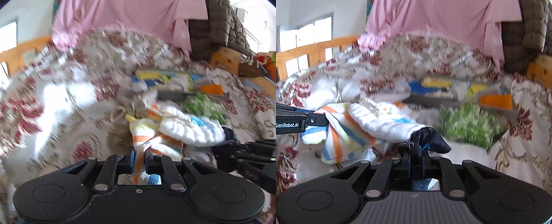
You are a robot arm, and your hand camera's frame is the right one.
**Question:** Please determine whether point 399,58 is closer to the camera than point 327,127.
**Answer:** No

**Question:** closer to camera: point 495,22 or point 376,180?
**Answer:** point 376,180

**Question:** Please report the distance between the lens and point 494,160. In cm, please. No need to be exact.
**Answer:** 22

